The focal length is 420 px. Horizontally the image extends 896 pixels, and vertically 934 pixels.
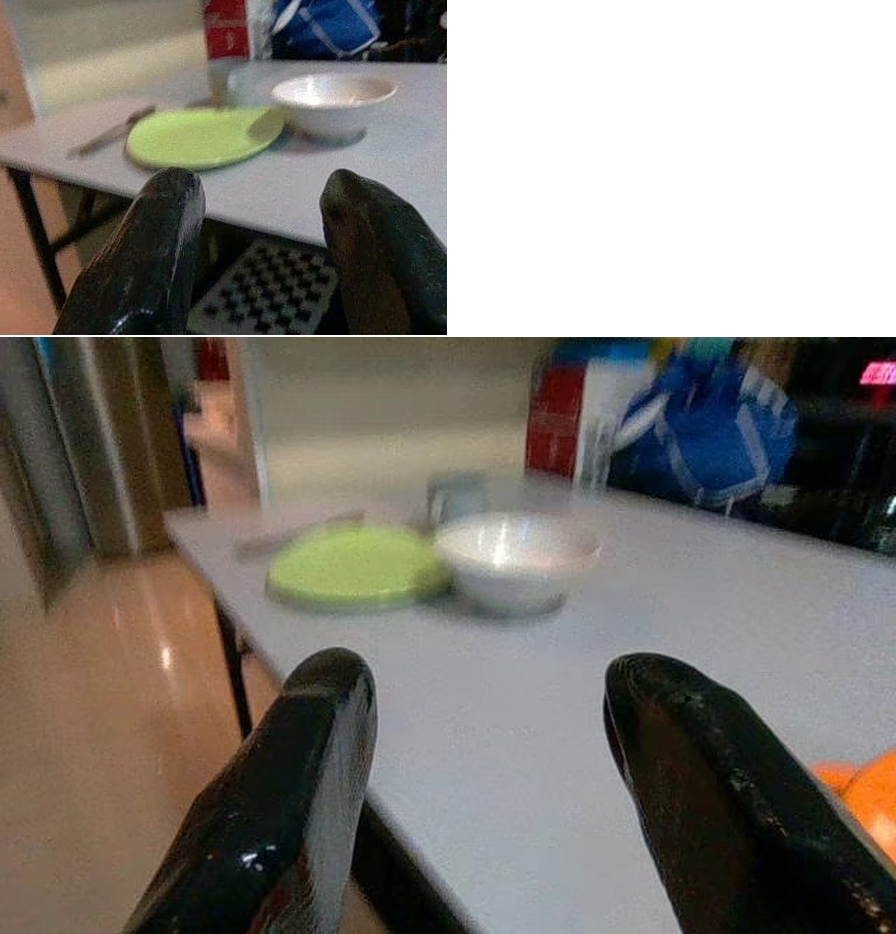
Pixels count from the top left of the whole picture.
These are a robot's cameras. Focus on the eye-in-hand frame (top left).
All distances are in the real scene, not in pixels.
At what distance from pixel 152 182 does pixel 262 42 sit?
1084 millimetres

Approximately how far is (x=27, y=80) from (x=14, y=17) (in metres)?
0.11

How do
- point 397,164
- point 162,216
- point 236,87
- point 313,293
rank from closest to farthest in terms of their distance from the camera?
point 162,216 < point 397,164 < point 236,87 < point 313,293

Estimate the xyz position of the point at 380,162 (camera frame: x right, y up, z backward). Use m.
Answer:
(0.174, 0.006, -0.465)

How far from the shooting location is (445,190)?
0.40 metres

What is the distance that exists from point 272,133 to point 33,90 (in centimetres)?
50.7

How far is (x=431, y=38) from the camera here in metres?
1.10

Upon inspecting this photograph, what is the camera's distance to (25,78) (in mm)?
788

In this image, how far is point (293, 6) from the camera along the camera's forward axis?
3.489 feet

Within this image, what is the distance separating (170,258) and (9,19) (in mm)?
828

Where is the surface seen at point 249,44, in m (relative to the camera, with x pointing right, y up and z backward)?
(0.070, 0.326, -1.109)

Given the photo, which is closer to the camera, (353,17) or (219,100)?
(219,100)

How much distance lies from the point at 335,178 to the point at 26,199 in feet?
2.31

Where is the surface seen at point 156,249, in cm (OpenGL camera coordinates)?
(-1.0, -1.3, -6.7)

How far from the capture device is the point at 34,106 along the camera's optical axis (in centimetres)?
81.0

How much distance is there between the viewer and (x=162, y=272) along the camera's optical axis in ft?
0.21

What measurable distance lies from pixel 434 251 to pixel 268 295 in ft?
2.82

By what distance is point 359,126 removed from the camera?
50.4 cm

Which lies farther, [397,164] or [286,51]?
[286,51]

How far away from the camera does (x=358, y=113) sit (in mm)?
481

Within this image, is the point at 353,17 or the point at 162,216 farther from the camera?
the point at 353,17

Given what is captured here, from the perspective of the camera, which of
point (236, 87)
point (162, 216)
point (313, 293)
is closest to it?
point (162, 216)

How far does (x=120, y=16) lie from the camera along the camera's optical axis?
919mm
